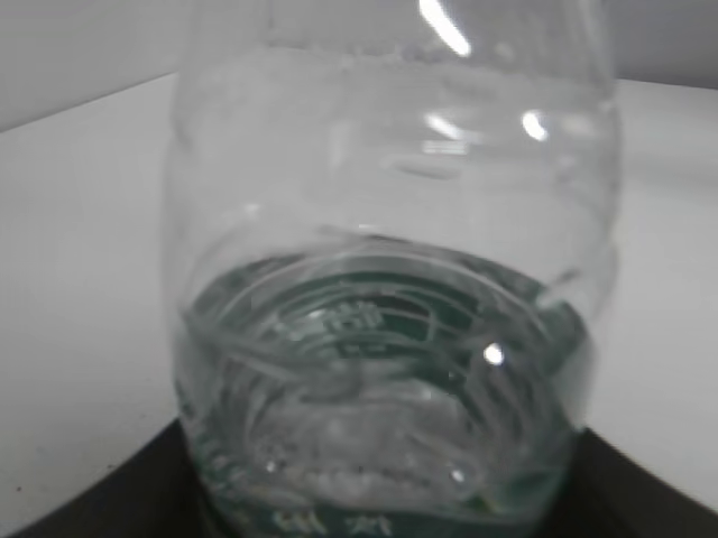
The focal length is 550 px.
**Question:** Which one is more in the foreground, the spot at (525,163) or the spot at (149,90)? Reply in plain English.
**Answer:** Looks like the spot at (525,163).

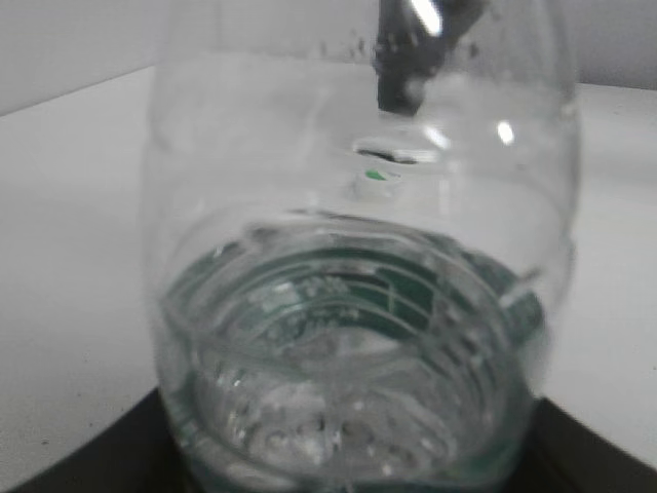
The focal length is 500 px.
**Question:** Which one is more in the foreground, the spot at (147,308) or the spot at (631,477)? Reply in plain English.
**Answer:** Looks like the spot at (631,477).

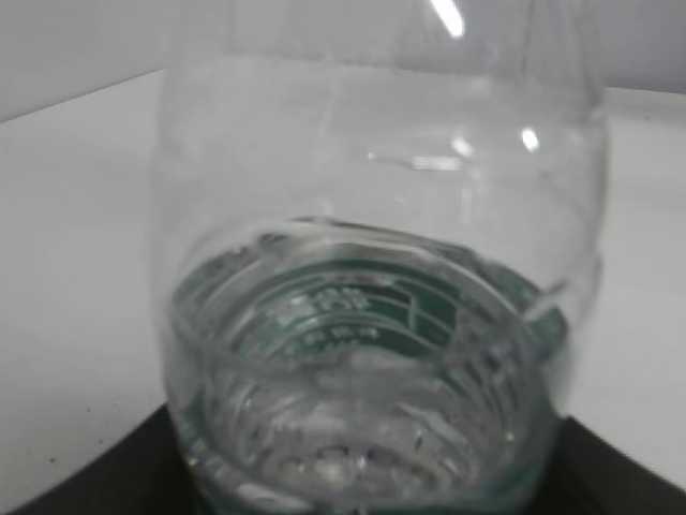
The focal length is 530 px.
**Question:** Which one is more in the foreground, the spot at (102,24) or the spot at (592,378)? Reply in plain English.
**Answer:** Looks like the spot at (592,378).

